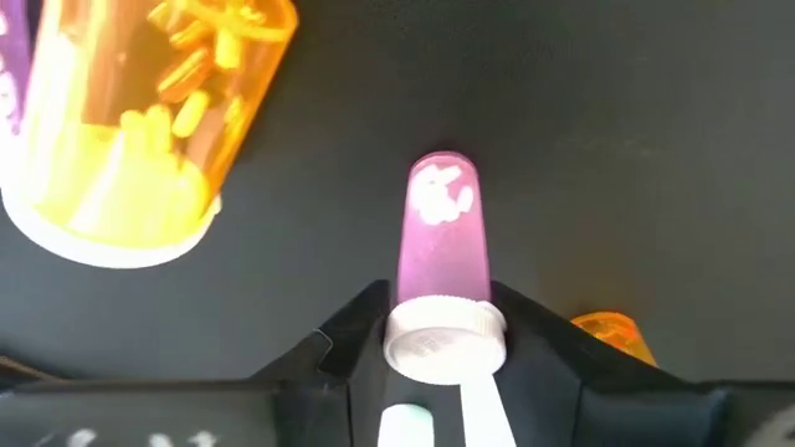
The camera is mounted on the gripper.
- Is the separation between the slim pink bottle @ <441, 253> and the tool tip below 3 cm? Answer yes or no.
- Yes.
